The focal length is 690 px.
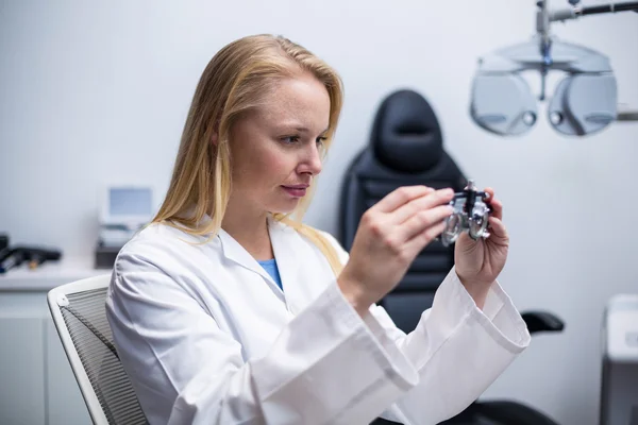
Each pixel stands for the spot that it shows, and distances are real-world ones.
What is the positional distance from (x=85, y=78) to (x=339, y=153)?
36.9 inches

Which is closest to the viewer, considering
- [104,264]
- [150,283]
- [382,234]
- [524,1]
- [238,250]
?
[382,234]

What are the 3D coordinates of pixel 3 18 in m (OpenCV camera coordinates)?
(-1.06, -0.65, 2.32)

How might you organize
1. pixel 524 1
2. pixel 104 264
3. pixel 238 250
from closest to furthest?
1. pixel 238 250
2. pixel 104 264
3. pixel 524 1

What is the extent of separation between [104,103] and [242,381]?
1708mm

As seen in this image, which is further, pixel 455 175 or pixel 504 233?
pixel 455 175

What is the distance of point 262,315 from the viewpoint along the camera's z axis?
1203mm

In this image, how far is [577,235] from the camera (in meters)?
2.78

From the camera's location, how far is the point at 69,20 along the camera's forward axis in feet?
7.67

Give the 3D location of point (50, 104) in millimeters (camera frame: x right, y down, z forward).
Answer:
(-921, -370, 2357)

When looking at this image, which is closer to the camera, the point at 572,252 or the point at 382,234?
the point at 382,234

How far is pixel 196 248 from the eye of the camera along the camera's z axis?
1221 millimetres

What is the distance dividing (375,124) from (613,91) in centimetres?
81

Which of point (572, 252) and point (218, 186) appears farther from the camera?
point (572, 252)

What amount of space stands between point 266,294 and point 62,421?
4.07ft

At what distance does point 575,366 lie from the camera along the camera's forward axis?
2.84 meters

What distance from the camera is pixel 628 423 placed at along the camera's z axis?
1784mm

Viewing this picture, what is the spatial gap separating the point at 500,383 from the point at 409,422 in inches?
67.7

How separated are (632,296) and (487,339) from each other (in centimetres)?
108

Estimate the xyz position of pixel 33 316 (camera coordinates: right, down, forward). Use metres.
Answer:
(-0.87, 0.32, 2.10)

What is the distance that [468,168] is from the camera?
2709mm

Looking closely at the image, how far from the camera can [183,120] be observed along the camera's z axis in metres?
2.44

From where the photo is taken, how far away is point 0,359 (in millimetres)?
2092
